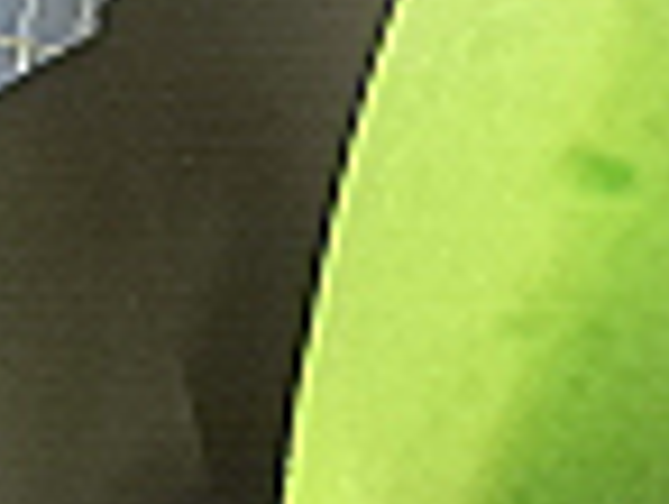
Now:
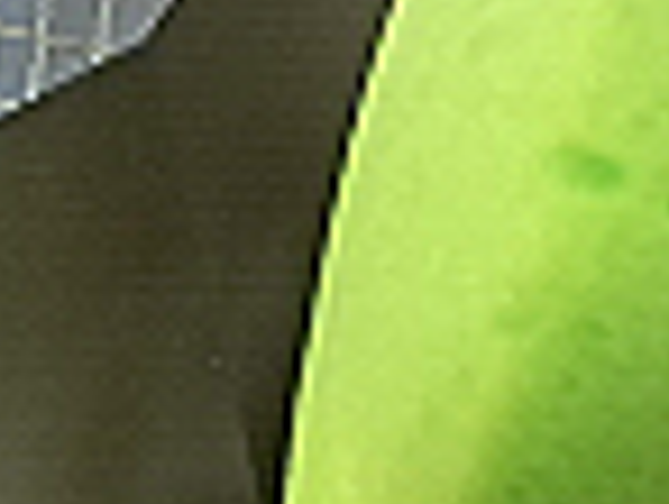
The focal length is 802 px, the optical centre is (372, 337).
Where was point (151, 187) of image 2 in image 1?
[111, 175]
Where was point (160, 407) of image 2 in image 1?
[117, 380]
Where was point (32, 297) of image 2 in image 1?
[1, 278]
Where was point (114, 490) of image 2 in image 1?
[75, 457]
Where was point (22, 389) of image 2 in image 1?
out of view
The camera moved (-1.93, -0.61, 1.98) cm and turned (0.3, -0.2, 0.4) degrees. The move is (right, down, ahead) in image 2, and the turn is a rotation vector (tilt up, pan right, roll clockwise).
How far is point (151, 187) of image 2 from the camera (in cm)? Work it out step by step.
Same point in image 1: (111, 175)
Lens distortion: small
Without the rotation = (111, 175) rotated by (-0.3, 0.2, -0.4) degrees = (113, 181)
Shift in x = 113 - 151 = -38 px
Pixels from centre = 113 - 372 = -259 px
Depth = (focal length * move right - pixels from centre * move ahead) / shift = (802 * (-1.93) - (-259) * 1.98) / (-38) = (-1547.86 - (-512.82)) / (-38) = -1035.04 / (-38) = 27.2 cm
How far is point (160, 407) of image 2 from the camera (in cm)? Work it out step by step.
Same point in image 1: (117, 380)
Lens distortion: small
Without the rotation = (117, 380) rotated by (-0.3, 0.2, -0.4) degrees = (120, 386)
Shift in x = 120 - 160 = -40 px
Pixels from centre = 120 - 372 = -252 px
Depth = (focal length * move right - pixels from centre * move ahead) / shift = (802 * (-1.93) - (-252) * 1.98) / (-40) = (-1547.86 - (-498.96)) / (-40) = -1048.9 / (-40) = 26.2 cm
